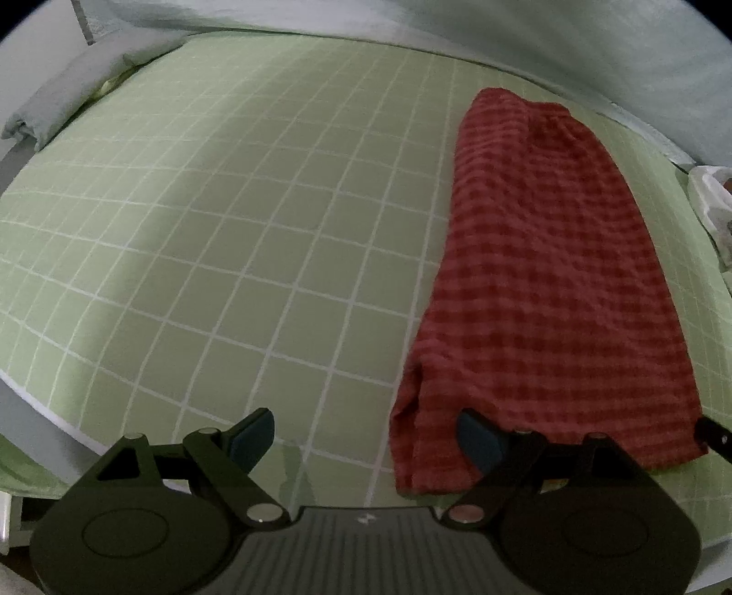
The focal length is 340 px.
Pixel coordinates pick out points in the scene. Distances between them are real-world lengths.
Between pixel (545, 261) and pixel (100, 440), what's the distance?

About 301 mm, straight-line.

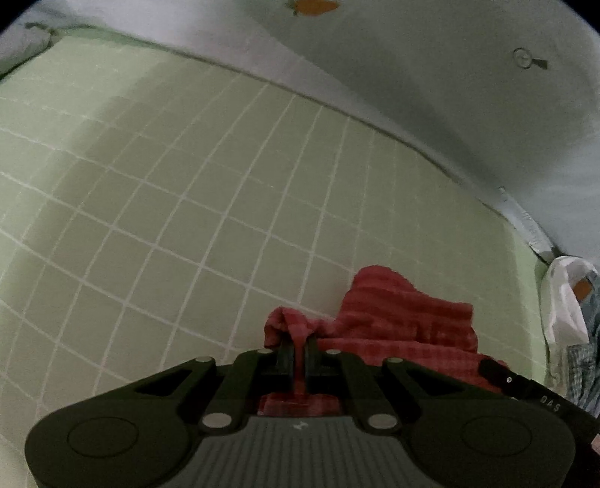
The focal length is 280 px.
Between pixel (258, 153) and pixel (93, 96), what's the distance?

About 202 mm, straight-line.

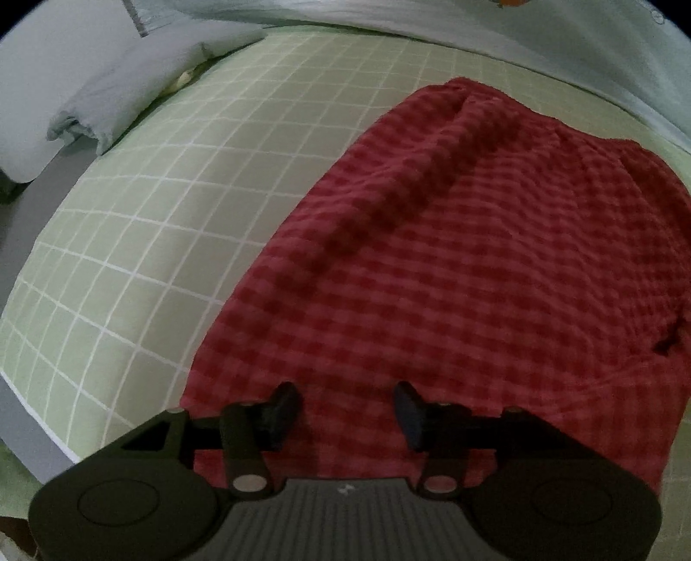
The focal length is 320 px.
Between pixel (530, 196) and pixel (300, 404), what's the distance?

About 203 mm, straight-line.

